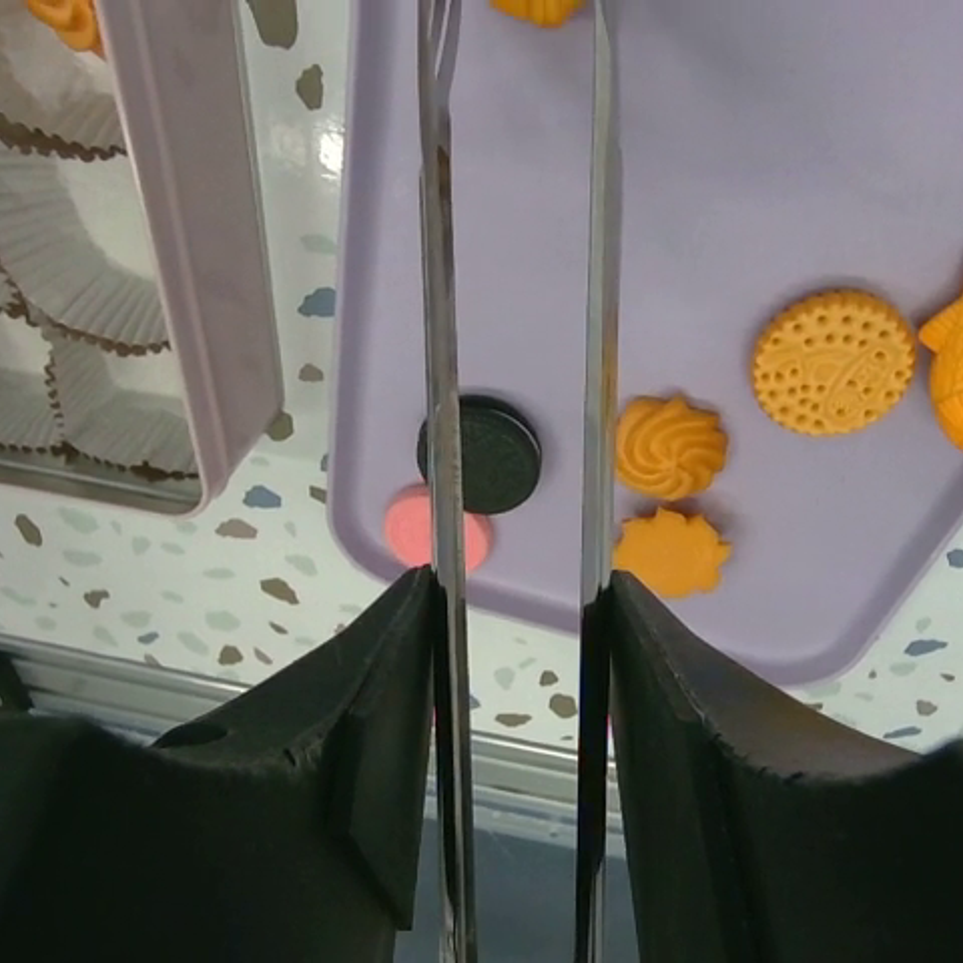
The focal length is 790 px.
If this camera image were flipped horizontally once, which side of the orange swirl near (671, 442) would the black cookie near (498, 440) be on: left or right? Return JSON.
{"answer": "right"}
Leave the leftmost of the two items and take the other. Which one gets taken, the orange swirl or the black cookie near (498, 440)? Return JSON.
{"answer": "the orange swirl"}
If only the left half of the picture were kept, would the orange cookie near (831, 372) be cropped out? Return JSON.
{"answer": "yes"}
